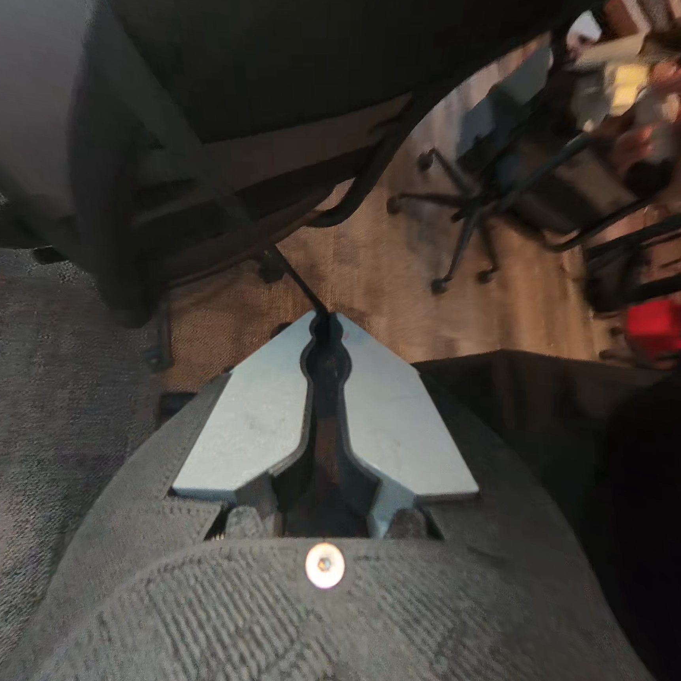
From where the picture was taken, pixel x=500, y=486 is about 6.7 cm away.
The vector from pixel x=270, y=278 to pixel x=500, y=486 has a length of 92.5 cm.
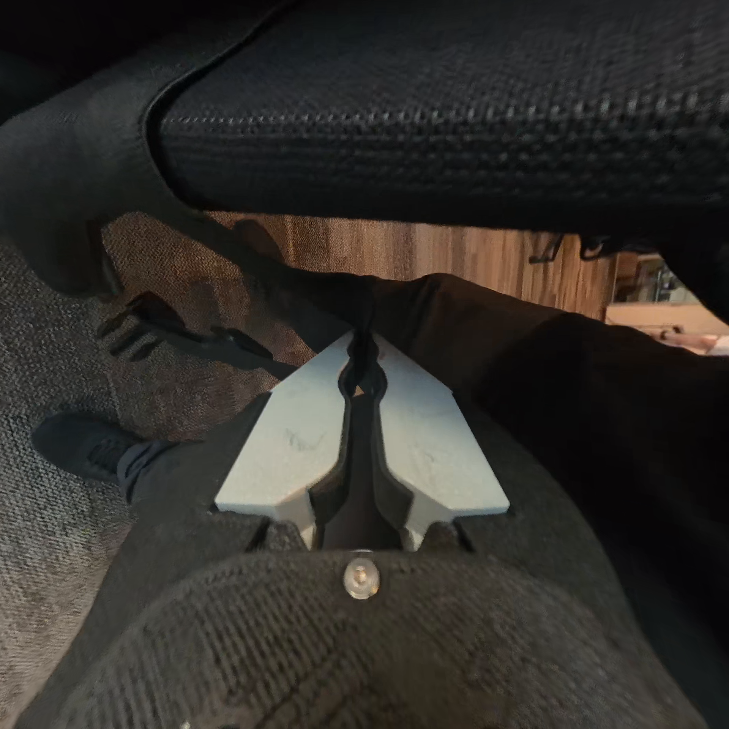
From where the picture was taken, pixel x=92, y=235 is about 18.7 cm away.
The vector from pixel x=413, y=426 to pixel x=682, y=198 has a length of 6.6 cm.
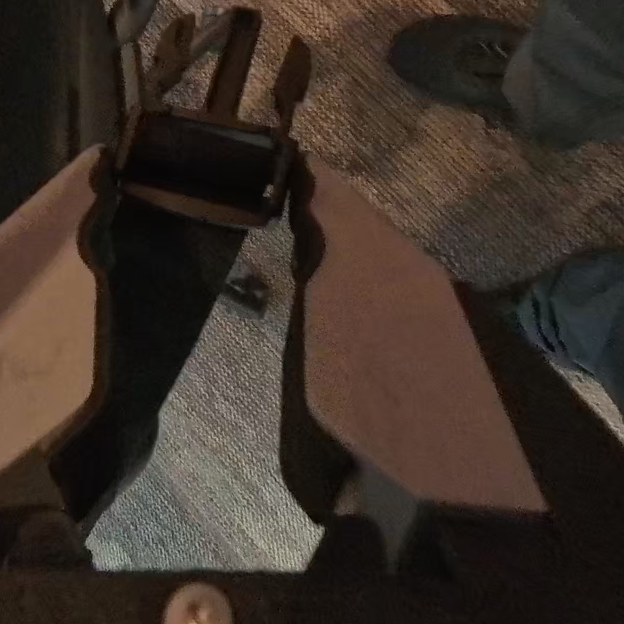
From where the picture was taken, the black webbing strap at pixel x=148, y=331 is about 12.6 cm away.
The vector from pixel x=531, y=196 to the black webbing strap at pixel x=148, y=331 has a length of 79.6 cm.
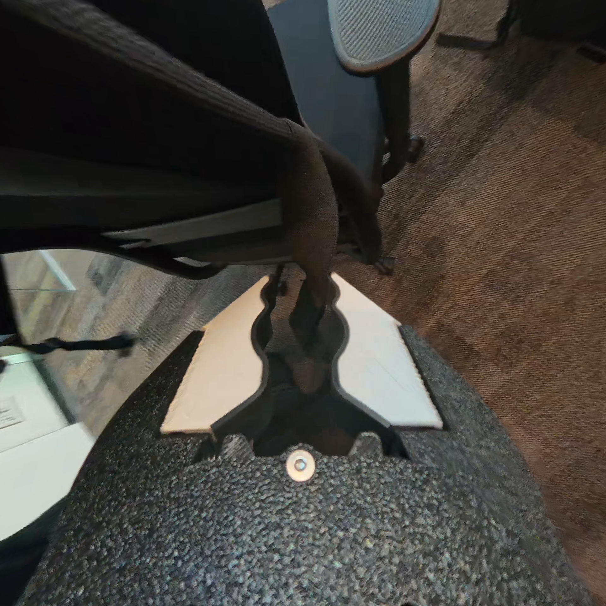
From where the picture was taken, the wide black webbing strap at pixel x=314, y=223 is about 15.0 cm away.
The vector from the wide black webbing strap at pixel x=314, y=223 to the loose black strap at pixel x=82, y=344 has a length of 133.1 cm.
